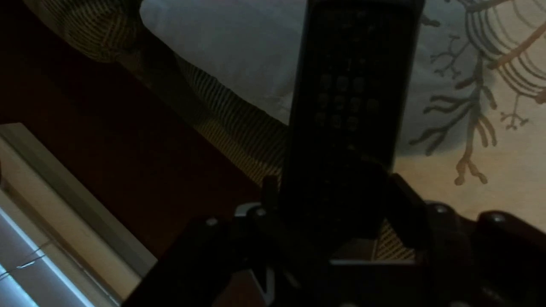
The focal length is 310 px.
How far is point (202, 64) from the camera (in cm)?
21.3
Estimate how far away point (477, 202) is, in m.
0.21
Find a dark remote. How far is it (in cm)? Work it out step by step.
Location: (359, 39)
Edges: (292, 110), (398, 130)
Size in the image = √((398 − 292)² + (130 − 110)²) = 108 px
Physical size ≈ 5.1 cm
Depth = focal length × physical size / size in the image = 310 × 5.1 / 108 = 14.6 cm
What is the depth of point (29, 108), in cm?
51.2
